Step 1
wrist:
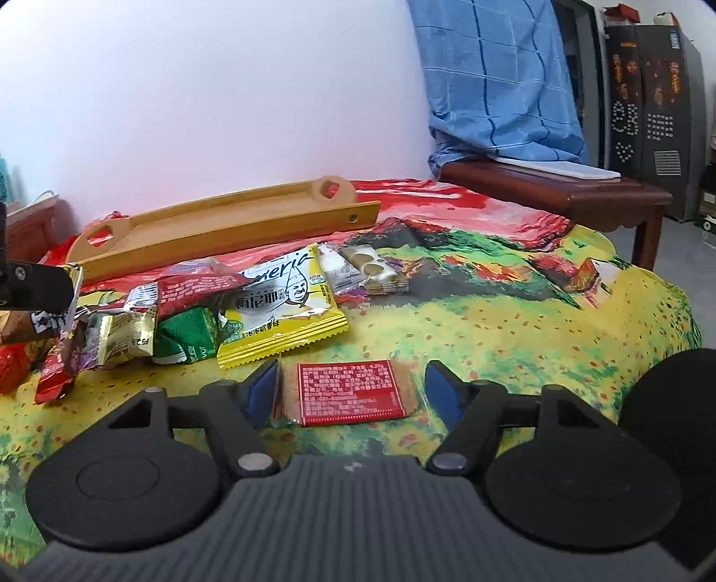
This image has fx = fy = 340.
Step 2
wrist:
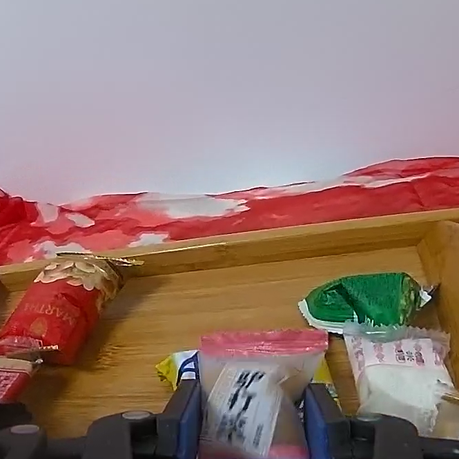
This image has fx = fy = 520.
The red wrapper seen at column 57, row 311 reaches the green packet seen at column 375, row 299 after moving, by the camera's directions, 0.150 meters to the right, 0.009 meters up and 0.029 meters back.
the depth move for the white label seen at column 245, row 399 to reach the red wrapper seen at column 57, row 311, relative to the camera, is farther
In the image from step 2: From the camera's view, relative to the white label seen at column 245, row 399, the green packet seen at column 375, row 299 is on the right.
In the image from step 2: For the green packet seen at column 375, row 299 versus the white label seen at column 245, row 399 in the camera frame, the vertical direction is up.
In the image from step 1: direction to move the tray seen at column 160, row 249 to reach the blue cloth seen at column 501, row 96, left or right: right
